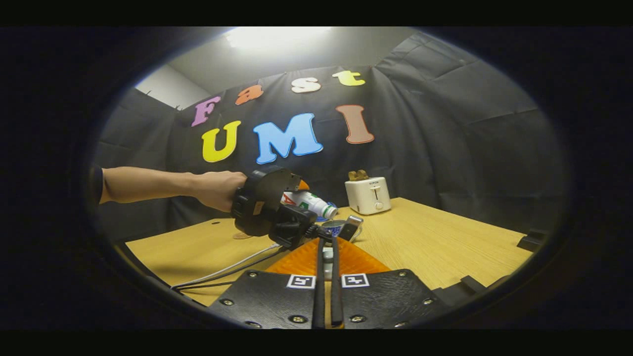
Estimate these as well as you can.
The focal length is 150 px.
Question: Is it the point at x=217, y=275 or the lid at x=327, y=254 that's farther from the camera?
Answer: point at x=217, y=275

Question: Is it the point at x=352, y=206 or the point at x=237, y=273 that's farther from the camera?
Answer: point at x=352, y=206

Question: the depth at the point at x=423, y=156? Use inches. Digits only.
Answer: 24.4

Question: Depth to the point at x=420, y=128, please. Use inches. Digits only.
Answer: 23.5

